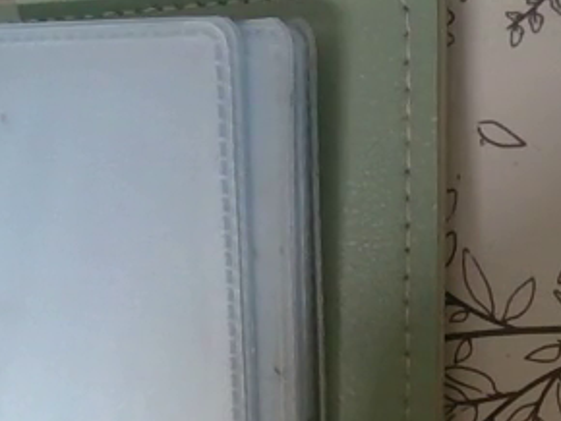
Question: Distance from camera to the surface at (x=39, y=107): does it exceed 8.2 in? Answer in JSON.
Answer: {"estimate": false}

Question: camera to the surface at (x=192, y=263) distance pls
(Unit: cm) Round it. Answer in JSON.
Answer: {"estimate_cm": 10}

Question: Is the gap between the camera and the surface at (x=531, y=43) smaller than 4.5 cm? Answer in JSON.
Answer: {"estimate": false}

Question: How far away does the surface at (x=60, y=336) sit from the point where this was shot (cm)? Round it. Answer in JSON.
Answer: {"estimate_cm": 11}

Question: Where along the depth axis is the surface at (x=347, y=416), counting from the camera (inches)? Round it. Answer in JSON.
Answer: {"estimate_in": 4}

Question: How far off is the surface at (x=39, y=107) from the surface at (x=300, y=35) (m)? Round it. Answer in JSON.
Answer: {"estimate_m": 0.04}

